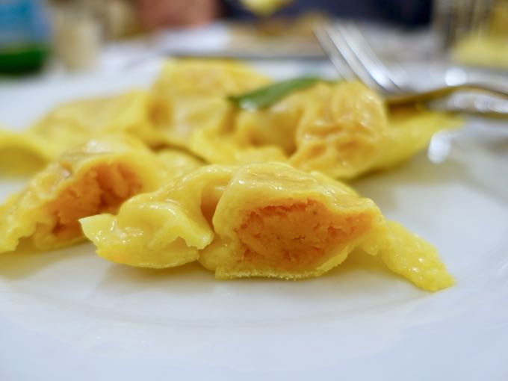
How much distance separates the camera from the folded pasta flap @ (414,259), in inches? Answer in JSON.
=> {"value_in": 5.3}
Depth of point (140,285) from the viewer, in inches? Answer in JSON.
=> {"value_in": 5.3}
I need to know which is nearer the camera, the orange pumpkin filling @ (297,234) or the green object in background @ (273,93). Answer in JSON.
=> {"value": "orange pumpkin filling"}
